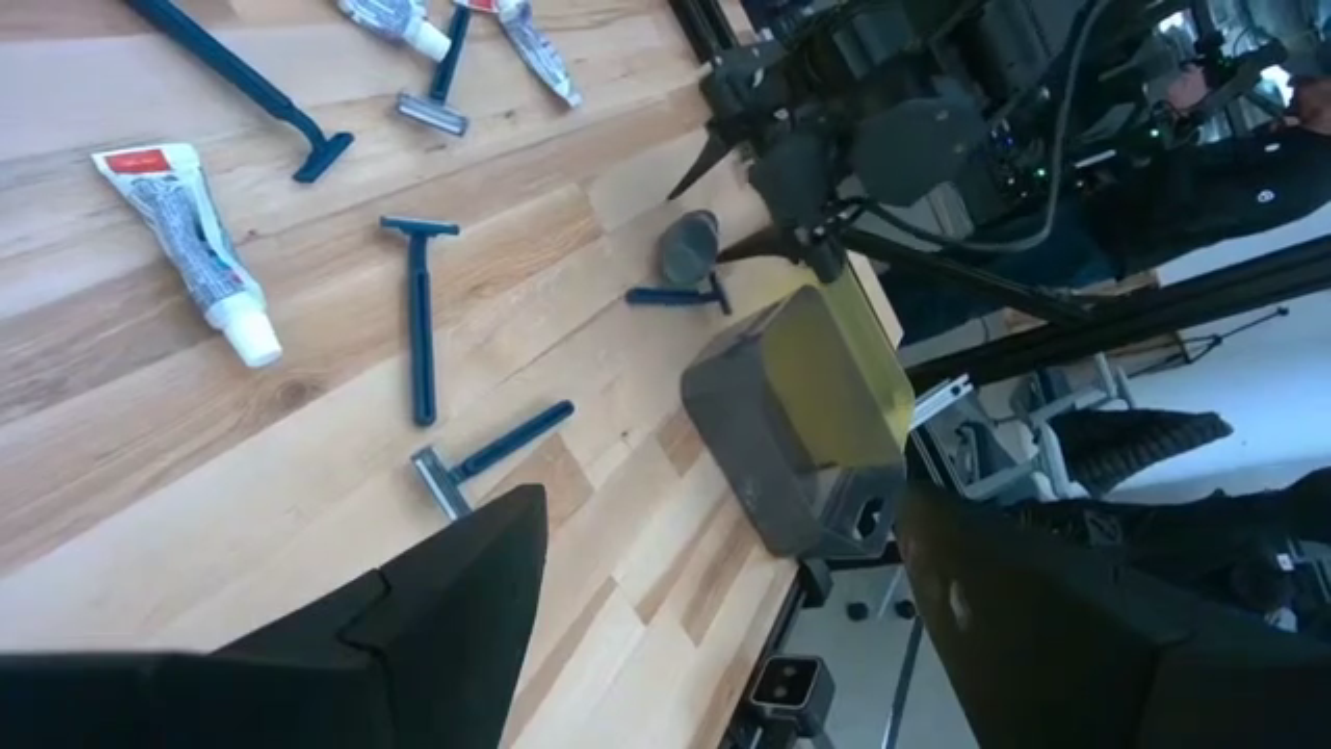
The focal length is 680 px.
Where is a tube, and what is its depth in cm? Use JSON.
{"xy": [154, 173], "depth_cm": 27.6}
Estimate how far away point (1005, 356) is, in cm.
71.2
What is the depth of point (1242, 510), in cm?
157.6
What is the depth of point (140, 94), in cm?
29.1
